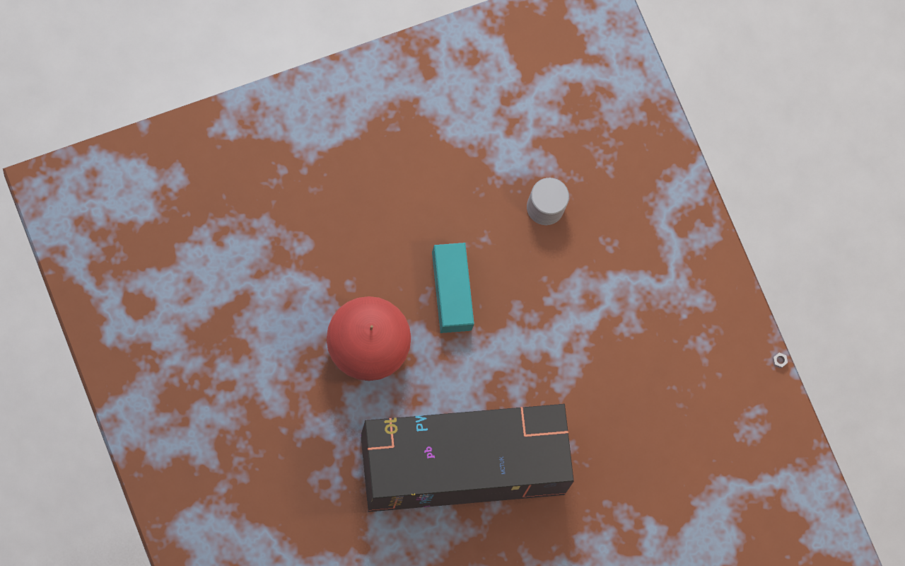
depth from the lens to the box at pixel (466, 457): 2.64 metres.
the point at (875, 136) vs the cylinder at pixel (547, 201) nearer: The cylinder at pixel (547, 201).
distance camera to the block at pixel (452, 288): 2.73 metres.
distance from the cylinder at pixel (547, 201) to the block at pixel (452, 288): 0.13 metres.
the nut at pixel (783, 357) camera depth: 2.77 metres.
